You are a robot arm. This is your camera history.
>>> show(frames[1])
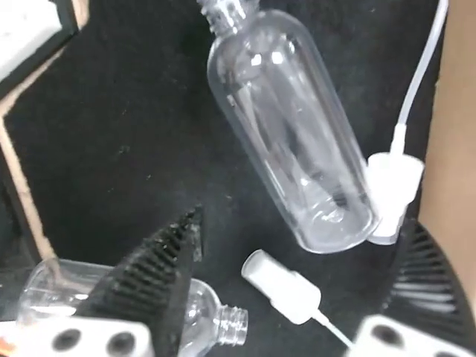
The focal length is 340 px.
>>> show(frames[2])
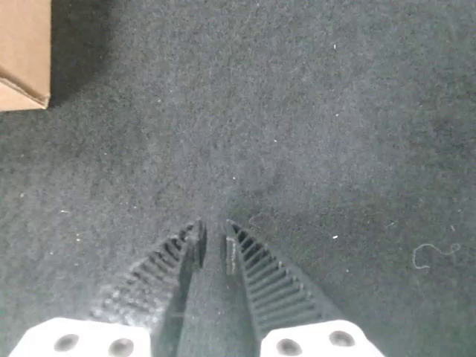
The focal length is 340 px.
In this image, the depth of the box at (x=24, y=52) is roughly 13 centimetres.
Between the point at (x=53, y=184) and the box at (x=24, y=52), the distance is 6 centimetres.
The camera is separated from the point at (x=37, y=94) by 15 centimetres.
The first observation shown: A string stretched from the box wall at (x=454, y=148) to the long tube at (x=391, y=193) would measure 3 centimetres.
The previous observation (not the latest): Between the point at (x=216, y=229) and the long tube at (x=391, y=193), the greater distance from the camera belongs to the point at (x=216, y=229).
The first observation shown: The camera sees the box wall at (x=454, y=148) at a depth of 15 centimetres.
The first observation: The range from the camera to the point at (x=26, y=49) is 14 centimetres.
